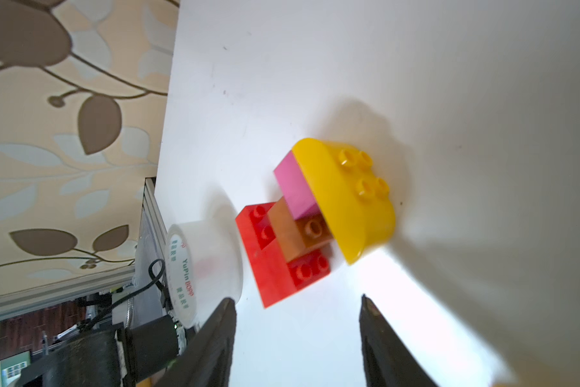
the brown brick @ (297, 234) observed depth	0.112 m.
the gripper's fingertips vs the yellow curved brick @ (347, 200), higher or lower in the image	Lower.
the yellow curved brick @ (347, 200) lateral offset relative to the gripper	Right by 0.021 m.
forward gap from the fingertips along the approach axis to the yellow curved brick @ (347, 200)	0.017 m.
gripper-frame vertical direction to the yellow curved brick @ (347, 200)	Up.
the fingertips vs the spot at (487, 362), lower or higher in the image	Higher.
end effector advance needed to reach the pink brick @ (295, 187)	0.036 m.
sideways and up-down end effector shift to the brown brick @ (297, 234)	Left by 0.000 m and up by 0.019 m.
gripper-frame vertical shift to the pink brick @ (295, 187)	Up by 0.040 m.
